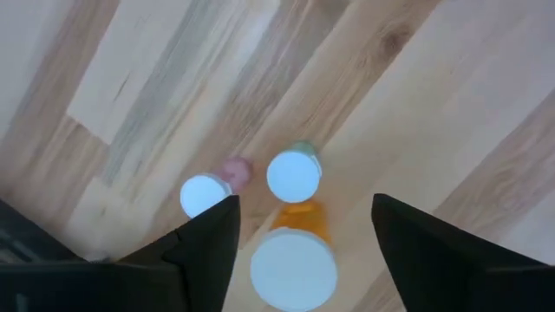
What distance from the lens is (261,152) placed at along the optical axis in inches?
7.94

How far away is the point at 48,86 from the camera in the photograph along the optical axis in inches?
8.49

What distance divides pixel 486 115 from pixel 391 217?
5.41 inches

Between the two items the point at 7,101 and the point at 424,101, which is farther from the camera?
the point at 7,101

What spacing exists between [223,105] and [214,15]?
0.06 m

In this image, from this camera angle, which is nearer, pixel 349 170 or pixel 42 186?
pixel 349 170

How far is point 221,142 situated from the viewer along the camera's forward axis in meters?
0.20

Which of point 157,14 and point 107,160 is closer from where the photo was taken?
point 157,14

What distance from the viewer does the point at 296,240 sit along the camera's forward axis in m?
0.14

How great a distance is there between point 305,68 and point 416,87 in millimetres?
72

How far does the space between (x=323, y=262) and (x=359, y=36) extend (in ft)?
0.45

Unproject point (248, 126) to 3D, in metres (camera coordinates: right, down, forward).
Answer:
(-0.023, -0.023, 0.199)

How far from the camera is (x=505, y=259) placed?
58 millimetres

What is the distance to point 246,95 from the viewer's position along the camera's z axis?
0.641 ft

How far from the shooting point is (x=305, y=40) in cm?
18.3

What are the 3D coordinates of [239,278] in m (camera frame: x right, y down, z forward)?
(-0.032, 0.096, 0.224)

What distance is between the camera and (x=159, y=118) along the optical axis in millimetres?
208
